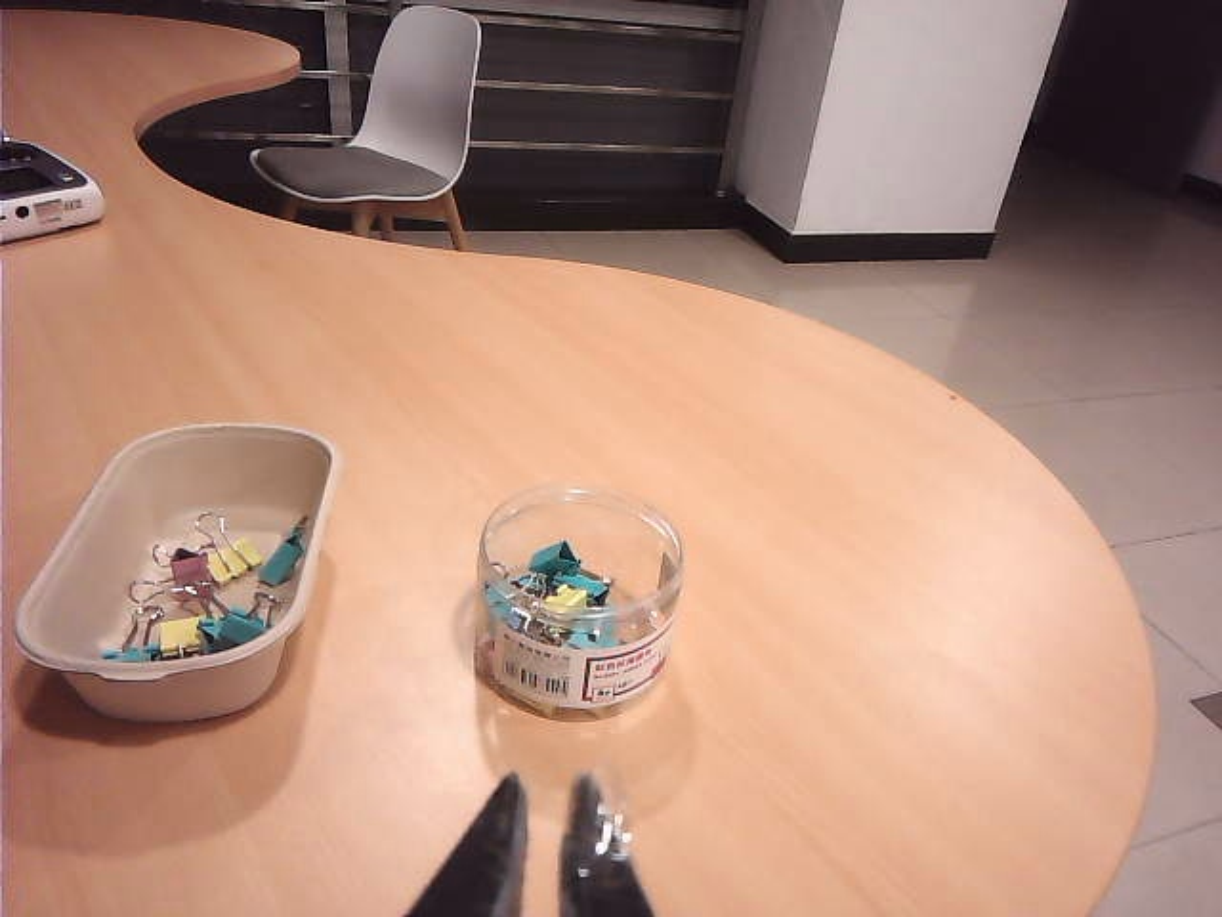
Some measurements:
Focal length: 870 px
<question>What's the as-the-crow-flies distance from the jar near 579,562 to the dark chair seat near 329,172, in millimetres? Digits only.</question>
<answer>1983</answer>
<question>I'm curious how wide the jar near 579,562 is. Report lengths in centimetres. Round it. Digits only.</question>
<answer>9</answer>
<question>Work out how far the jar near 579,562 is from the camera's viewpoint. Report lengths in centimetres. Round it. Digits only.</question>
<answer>46</answer>
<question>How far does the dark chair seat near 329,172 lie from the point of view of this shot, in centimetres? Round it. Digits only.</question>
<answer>215</answer>
